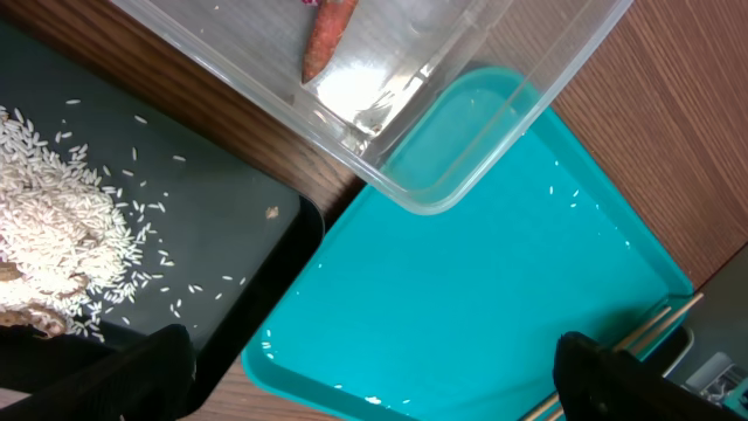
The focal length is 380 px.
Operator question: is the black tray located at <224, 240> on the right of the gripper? no
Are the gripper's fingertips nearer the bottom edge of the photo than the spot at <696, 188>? yes
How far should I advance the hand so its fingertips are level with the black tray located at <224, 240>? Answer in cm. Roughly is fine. 15
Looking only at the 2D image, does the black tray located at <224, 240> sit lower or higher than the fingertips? higher
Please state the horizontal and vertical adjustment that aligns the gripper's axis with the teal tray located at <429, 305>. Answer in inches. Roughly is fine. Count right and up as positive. 2, -6
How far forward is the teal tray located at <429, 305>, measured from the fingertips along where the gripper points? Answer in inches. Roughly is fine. 7
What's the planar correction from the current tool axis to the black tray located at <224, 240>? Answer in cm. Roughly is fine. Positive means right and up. -10, -6
